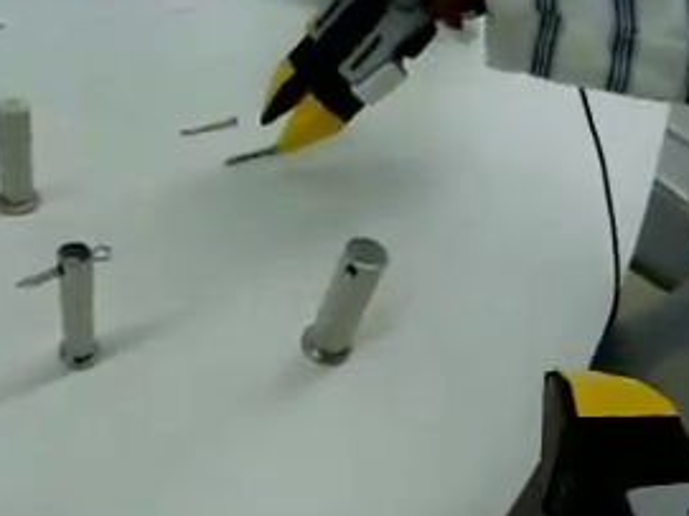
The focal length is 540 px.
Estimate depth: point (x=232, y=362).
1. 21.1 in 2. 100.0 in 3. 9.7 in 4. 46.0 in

3.

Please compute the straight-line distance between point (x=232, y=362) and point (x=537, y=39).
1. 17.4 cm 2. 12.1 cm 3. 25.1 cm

3.

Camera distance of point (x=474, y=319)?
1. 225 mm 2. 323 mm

2.

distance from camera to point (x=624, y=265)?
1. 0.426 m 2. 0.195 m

1.

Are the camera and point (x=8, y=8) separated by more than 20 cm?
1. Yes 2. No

1.

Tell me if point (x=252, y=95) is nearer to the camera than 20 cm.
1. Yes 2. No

2.

